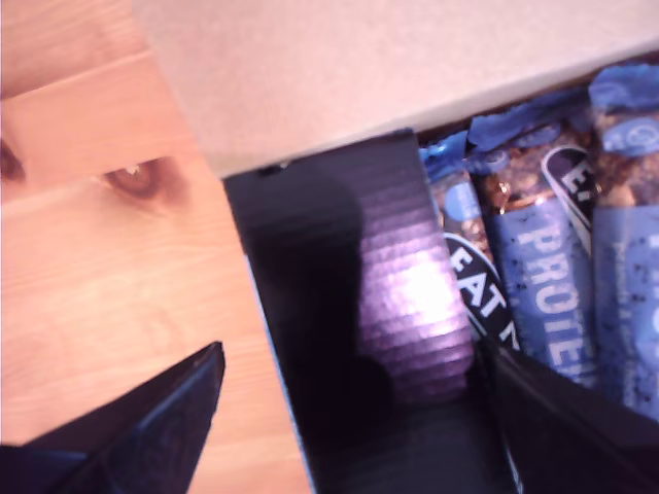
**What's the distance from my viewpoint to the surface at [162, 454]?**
9.8 centimeters.

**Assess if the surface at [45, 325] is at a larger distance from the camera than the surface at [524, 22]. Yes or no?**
Yes.

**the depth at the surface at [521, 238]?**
13.2 centimeters.

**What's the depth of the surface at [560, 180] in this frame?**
13.0 centimeters.

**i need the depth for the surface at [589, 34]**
9.8 centimeters.

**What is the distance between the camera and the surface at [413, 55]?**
10.1 centimeters.

